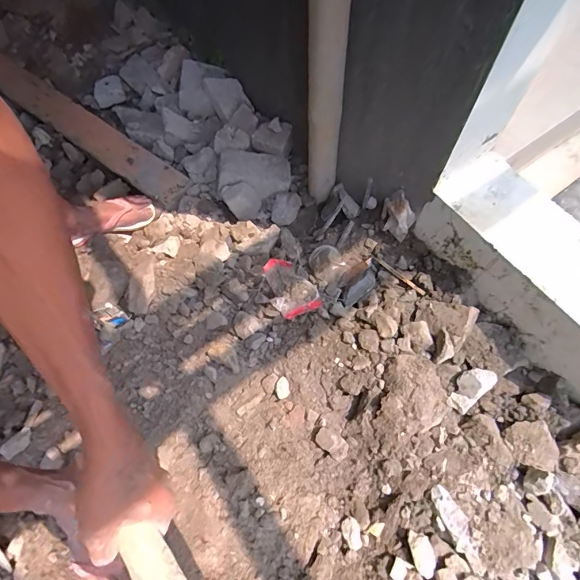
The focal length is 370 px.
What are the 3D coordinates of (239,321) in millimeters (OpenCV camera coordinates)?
(-105, 67, 779)

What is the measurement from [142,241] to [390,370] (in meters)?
0.67

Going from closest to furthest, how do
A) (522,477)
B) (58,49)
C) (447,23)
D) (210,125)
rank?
1. (447,23)
2. (522,477)
3. (210,125)
4. (58,49)

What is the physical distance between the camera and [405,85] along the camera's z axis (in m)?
0.62

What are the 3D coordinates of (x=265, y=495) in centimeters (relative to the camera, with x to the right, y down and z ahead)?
(-3.7, 31.4, 57.0)

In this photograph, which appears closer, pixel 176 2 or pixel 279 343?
pixel 279 343

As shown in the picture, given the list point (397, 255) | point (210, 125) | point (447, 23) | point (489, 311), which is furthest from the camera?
point (210, 125)

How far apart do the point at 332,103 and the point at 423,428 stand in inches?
24.54

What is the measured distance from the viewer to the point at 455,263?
0.79m

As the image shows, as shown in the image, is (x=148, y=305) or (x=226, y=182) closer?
(x=148, y=305)

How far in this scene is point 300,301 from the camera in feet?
2.54

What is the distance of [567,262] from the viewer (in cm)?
69.5

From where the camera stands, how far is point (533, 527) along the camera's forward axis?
57.7 cm

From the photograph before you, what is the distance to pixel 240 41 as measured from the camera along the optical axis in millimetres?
1038

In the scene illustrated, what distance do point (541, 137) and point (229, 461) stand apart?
3.040ft

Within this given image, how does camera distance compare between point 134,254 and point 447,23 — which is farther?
point 134,254

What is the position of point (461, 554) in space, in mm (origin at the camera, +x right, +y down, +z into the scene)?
(238, 366, 515)

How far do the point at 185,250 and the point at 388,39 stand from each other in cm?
60.6

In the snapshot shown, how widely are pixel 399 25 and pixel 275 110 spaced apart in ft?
1.96

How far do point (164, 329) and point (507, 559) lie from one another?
73.5 cm

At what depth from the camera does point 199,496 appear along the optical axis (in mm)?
597

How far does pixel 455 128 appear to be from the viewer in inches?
23.45

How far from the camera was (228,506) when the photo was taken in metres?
0.56
